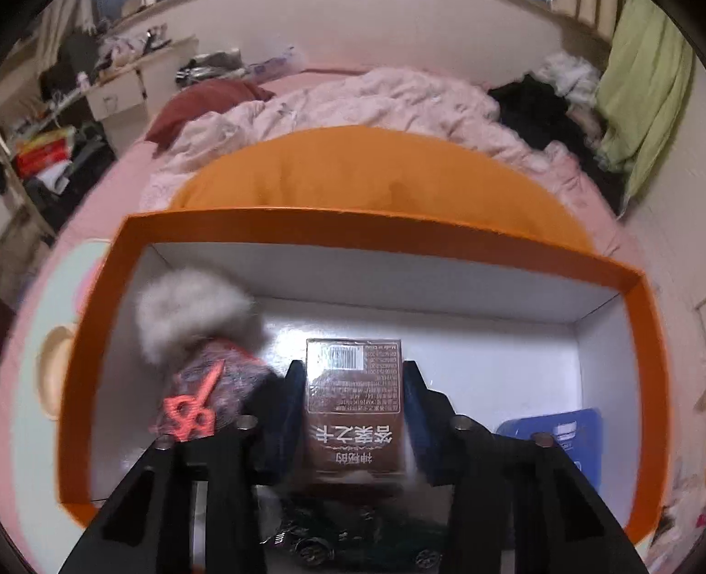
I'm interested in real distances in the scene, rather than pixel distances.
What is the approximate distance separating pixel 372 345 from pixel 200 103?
0.883 m

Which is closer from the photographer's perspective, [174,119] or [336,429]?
[336,429]

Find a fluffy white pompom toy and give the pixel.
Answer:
(193, 320)

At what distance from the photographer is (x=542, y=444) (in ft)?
0.226

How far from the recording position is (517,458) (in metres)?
0.066

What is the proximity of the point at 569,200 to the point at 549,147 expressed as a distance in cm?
20.4

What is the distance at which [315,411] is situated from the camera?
0.355 ft

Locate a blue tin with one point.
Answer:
(559, 434)

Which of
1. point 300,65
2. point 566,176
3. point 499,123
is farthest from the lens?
point 300,65

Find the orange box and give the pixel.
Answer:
(371, 233)

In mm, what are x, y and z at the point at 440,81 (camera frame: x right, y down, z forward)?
(269, -640, 674)

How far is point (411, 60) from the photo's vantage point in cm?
88.8

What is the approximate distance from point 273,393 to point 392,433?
51 millimetres

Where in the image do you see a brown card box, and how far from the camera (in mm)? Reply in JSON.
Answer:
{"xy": [355, 402], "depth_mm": 111}

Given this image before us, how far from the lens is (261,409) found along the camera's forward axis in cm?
9.1

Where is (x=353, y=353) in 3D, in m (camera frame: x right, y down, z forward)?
(0.000, 0.029, 0.120)

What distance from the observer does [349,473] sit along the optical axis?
0.326 feet

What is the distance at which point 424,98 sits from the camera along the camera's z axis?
24.08 inches

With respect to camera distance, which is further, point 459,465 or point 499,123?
point 499,123

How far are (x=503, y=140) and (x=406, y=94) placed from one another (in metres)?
0.284

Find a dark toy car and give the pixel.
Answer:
(353, 539)

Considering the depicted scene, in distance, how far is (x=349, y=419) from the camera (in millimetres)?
108
